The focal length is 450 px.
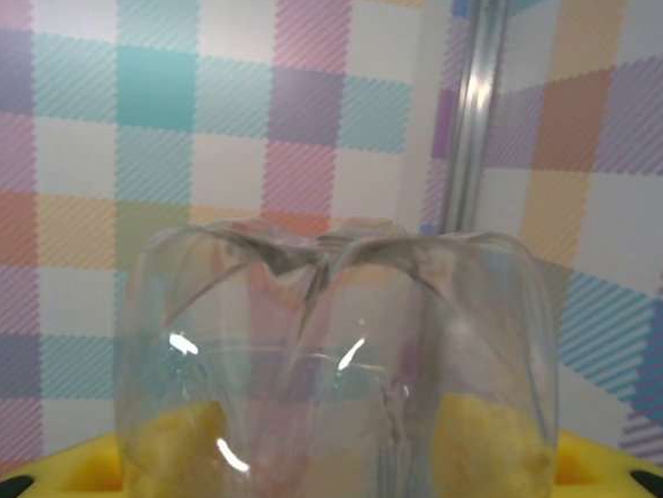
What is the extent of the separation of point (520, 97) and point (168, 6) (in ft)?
1.332

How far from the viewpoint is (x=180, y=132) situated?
527 mm

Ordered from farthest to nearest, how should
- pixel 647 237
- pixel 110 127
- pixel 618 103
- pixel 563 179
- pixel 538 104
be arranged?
pixel 110 127 > pixel 538 104 > pixel 563 179 > pixel 618 103 > pixel 647 237

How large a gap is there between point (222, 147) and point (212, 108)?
0.046 m

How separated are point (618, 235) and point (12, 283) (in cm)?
63.7

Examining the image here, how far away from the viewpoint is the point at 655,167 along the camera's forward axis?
1.117 feet

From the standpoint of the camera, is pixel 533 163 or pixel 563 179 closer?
pixel 563 179

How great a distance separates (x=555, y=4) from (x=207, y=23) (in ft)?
1.215

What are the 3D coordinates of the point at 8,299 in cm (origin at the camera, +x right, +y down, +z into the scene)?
(-39.0, 6.1, 52.6)

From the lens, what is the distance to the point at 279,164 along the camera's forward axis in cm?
55.8

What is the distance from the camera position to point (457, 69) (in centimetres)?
57.5

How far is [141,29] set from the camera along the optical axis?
497 millimetres

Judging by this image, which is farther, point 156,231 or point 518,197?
point 156,231

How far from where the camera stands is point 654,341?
331 mm

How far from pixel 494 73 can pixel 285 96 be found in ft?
0.834

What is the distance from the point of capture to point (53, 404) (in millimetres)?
561

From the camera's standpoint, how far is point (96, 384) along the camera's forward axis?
56.7cm

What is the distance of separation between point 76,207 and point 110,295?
0.114 meters

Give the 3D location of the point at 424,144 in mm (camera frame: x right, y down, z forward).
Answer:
(120, -135, 591)

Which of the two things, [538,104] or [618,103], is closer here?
[618,103]

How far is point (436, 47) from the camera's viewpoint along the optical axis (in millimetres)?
568

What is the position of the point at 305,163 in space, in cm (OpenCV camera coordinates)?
(-3.3, -10.7, 56.4)

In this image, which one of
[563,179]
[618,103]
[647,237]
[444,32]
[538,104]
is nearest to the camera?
[647,237]
